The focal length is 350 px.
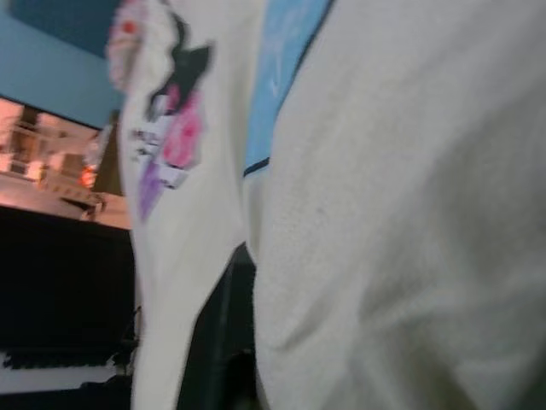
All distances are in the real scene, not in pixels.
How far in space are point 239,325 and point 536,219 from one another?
0.071 m

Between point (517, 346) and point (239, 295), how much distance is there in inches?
2.55

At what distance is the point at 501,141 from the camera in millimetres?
83

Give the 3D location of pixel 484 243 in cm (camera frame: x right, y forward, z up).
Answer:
(5.0, 8.1, -1.0)

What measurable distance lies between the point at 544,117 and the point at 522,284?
0.039 metres

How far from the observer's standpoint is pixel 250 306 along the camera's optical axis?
0.214 feet

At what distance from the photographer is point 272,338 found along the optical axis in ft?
0.212

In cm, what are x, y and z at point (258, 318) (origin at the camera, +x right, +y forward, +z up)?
(-0.3, 6.6, -2.2)

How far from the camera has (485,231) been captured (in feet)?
0.268

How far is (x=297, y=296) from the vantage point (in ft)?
0.216

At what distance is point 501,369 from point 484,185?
42 millimetres

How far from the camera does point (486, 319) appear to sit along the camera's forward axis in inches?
3.14

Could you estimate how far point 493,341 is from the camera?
0.260 feet

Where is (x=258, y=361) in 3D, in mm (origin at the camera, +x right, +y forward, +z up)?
(-3, 63, -29)

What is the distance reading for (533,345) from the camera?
0.078 meters

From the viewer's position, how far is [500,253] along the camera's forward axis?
8.1cm
